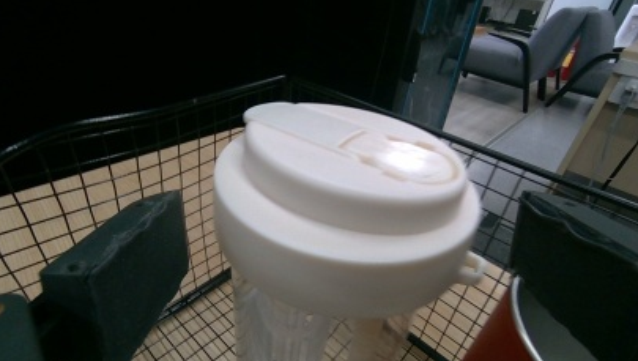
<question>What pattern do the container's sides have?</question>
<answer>A black wire grid</answer>
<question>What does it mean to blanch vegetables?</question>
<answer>Boil briefly, then cool in ice water</answer>
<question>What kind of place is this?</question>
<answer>An indoor room, possibly an office</answer>
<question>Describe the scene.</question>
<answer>A clear cup with a white lid stands in a black wire basket, between two dark gripper fingers. Part of a red-orange container shows at the lower right. Grey chairs are visible in the background.</answer>
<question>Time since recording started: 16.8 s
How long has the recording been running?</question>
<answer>It has been running for 16.8 seconds.</answer>
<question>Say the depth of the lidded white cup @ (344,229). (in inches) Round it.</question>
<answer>3 inches</answer>
